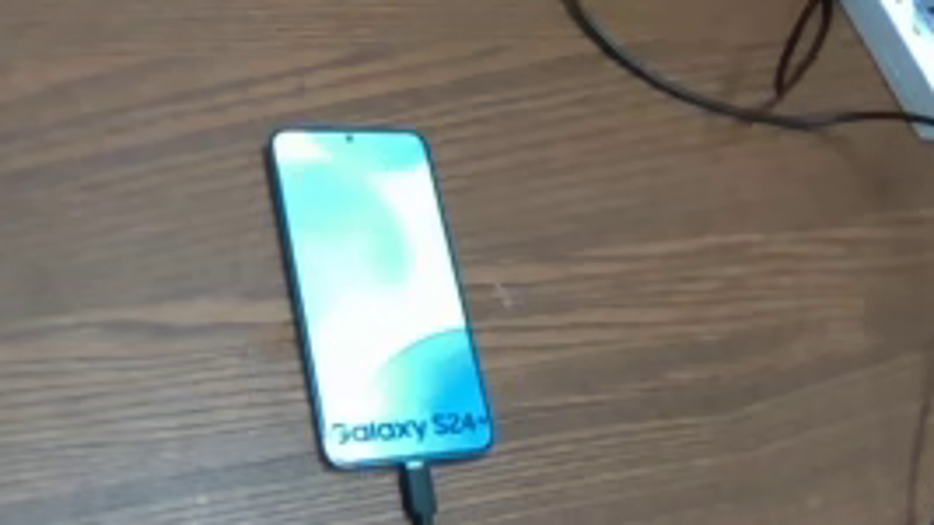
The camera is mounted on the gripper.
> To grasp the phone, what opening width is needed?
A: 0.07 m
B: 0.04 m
A
